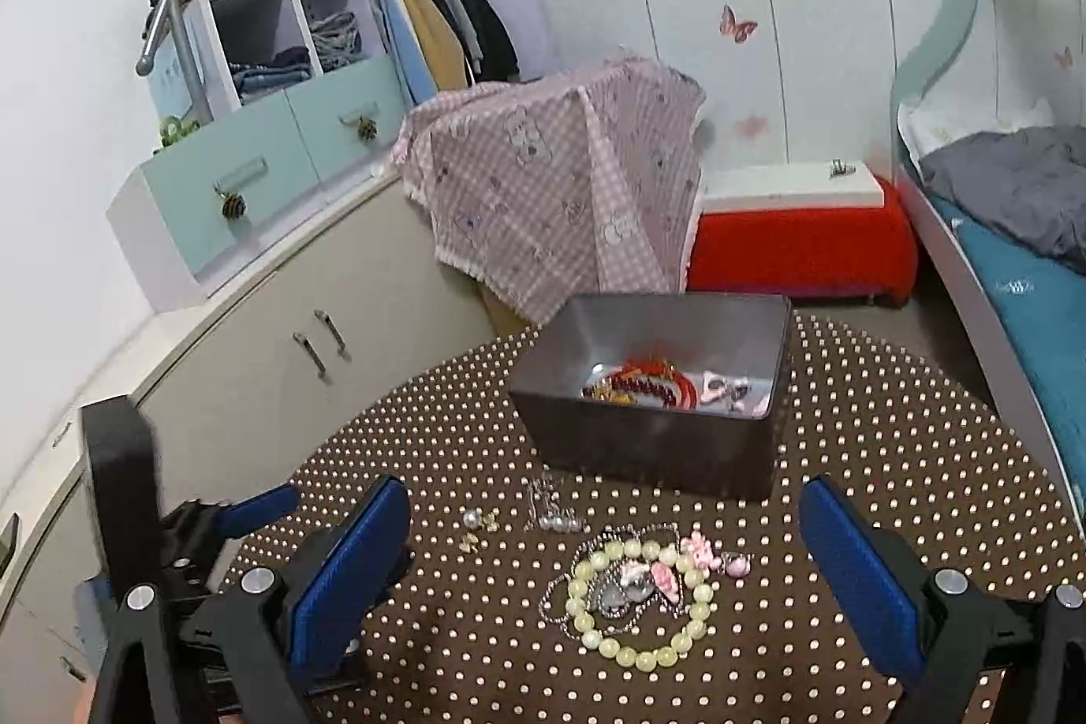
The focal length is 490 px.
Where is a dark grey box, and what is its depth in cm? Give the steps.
Pixel: (737, 337)
Opposite edges: (644, 482), (653, 294)
Span in pixels = √((653 − 644)² + (482 − 294)²) = 188 px
Real span ≈ 11.4 cm
Distance from the camera = focal length × real span ÷ span in pixels = 490 × 11.4 ÷ 188 = 29.7 cm
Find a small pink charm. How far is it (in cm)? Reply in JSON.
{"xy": [663, 575], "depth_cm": 20.9}
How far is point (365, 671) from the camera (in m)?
0.198
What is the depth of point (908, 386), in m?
0.269
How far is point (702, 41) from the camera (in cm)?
132.3
